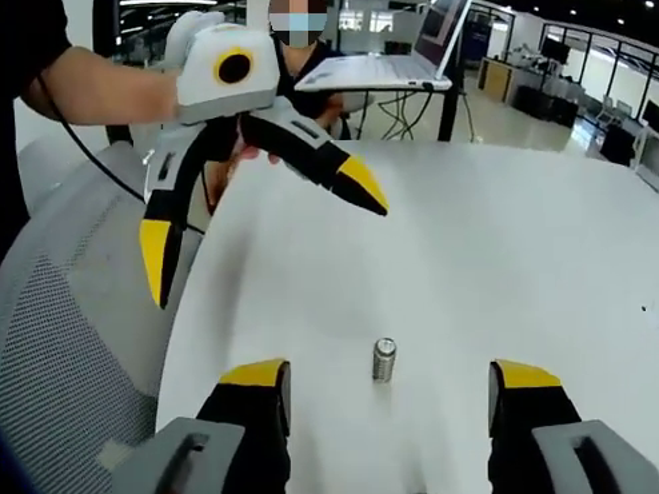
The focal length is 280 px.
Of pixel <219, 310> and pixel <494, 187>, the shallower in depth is pixel <219, 310>.
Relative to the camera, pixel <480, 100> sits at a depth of 142.2 inches.
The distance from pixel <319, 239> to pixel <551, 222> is 14.2 inches.
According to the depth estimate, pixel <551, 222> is 13.5 inches from the camera.
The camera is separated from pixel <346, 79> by 16.9 inches.
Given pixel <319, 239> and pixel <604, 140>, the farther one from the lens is pixel <604, 140>.
